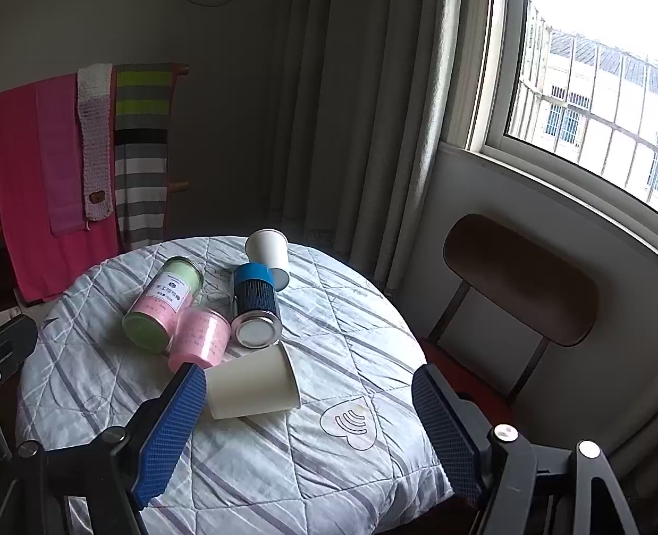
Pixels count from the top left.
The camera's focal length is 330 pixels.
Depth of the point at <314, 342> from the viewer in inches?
16.4 in.
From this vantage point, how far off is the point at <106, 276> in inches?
18.0 in.
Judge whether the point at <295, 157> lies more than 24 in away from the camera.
Yes.
